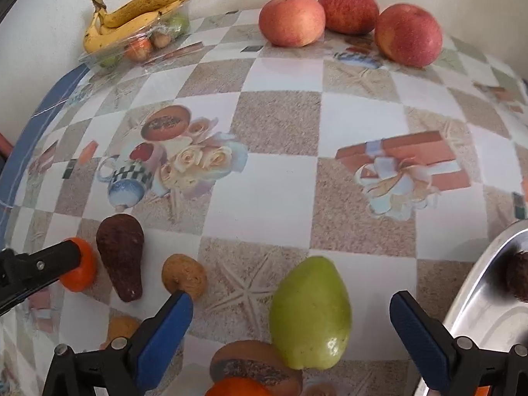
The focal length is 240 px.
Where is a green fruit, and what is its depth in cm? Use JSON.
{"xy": [310, 307], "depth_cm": 9.3}
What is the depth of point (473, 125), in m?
0.15
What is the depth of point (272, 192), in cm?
14.8
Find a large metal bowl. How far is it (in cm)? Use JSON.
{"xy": [484, 313], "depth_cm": 11.3}
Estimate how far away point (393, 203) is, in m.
0.14
